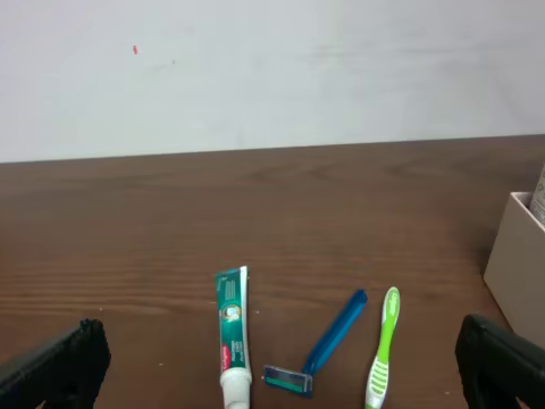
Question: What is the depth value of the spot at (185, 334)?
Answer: Close to 30.4 centimetres.

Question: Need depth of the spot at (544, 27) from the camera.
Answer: Maybe 51.7 centimetres.

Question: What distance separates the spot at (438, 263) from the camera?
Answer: Its depth is about 36.0 centimetres.

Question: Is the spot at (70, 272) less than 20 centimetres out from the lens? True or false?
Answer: False.

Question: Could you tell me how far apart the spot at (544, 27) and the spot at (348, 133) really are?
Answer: Roughly 30.7 centimetres in a straight line.

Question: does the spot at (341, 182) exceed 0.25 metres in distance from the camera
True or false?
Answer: True.

